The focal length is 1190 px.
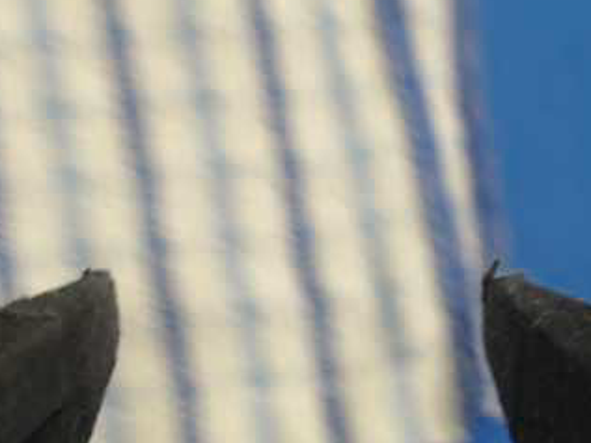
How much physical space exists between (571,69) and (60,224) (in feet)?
0.329

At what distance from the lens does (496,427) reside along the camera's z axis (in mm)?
213

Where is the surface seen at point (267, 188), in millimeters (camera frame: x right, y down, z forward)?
(-5, -6, 208)

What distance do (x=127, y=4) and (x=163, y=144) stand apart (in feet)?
0.084

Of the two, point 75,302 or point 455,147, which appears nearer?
point 75,302

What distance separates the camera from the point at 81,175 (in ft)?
0.659

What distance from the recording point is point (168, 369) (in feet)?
0.651

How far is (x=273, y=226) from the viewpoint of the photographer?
0.679 ft

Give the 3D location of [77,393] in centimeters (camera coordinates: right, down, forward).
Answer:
(-2.7, 2.1, 14.6)

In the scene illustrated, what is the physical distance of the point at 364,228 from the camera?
0.692 feet

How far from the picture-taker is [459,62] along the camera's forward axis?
22.1cm

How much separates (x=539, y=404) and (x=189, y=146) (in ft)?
0.292

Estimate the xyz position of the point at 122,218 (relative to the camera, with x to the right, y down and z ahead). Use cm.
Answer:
(-2.9, 0.0, 20.1)

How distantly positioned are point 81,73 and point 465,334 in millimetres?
82

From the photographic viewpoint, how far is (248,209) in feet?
0.677

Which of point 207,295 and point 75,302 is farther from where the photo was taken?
point 207,295

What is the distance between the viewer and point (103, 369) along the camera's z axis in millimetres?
158

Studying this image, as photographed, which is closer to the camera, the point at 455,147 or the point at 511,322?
the point at 511,322

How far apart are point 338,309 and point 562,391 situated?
81 mm

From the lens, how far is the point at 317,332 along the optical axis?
20.6cm

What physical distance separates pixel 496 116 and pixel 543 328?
0.091 metres
